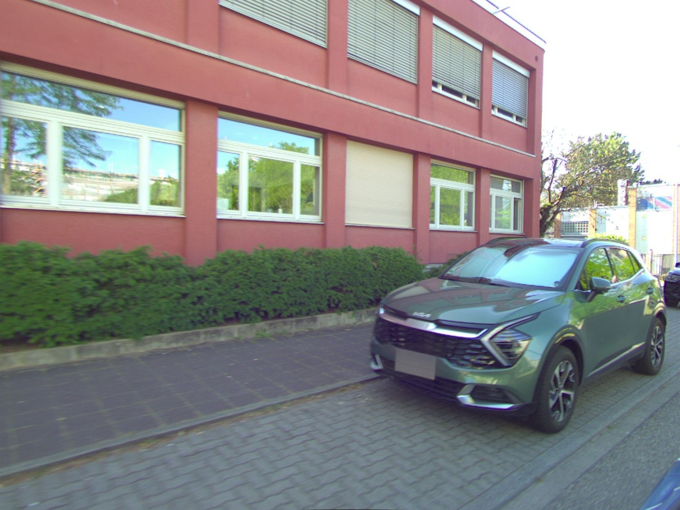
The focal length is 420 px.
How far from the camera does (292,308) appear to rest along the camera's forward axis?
677cm

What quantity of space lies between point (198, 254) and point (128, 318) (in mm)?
2306

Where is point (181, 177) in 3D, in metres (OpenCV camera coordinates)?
(-2.74, -1.30, 7.38)

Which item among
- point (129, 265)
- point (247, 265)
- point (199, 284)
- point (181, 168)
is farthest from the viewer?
point (181, 168)

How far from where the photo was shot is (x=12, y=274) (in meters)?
4.62

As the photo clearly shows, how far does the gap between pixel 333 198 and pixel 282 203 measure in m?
1.97

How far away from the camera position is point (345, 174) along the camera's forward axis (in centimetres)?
948

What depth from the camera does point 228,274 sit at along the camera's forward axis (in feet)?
19.9

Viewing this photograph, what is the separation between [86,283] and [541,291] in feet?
16.4

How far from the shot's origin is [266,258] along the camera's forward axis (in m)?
6.55

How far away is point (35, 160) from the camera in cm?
1055

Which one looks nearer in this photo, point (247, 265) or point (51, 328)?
point (51, 328)

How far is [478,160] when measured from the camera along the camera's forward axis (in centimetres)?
1244

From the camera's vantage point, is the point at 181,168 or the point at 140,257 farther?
the point at 181,168

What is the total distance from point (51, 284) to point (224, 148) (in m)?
4.00

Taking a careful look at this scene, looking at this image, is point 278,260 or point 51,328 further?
point 278,260

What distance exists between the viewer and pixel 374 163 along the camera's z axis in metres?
10.3

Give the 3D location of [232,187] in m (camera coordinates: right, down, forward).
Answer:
(-3.29, -2.00, 13.02)

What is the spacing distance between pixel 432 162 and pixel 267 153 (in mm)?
6034

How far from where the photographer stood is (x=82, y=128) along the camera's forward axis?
6.53 m

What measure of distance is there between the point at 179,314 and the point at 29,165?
26.2ft

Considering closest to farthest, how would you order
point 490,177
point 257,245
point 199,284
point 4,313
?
point 4,313, point 199,284, point 257,245, point 490,177

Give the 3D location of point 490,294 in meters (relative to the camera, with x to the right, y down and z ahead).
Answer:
(1.34, 0.34, 3.71)
